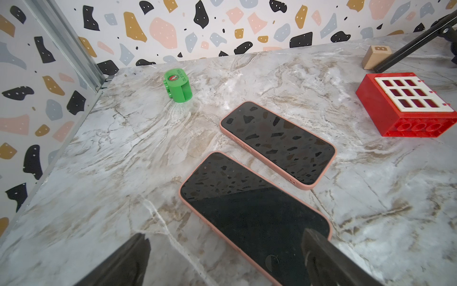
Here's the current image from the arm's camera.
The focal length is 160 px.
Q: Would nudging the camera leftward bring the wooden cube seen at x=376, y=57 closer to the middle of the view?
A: no
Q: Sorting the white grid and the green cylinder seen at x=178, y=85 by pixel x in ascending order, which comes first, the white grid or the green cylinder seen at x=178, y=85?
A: the green cylinder
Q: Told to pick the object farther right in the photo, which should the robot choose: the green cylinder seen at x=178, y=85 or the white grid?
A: the white grid
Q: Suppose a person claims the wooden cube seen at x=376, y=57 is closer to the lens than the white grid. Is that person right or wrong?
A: wrong
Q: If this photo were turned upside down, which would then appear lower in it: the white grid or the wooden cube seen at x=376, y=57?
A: the wooden cube
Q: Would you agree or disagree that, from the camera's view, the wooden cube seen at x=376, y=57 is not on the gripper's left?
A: agree
